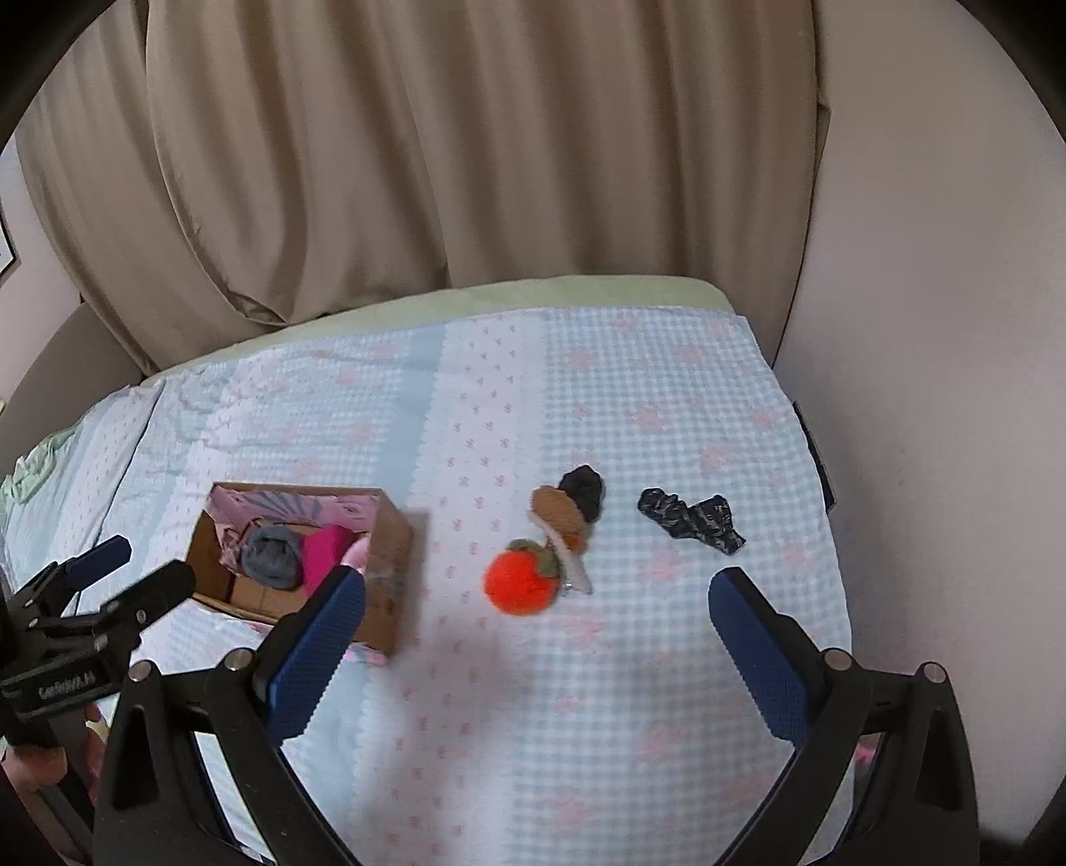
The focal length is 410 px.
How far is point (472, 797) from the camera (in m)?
0.305
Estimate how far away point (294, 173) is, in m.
0.604
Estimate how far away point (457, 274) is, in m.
0.863
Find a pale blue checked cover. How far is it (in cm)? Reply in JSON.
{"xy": [597, 729], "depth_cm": 33.7}
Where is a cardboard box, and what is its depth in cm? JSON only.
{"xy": [224, 590], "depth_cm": 45.1}
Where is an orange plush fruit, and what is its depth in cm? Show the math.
Location: (524, 575)
Edge pixels: (496, 607), (551, 552)
Size in pixels = √((551 − 496)² + (607 − 552)²) = 78 px
Actual size ≈ 8.1 cm
Distance = focal length × actual size / size in pixels = 410 × 8.1 / 78 = 42.6 cm
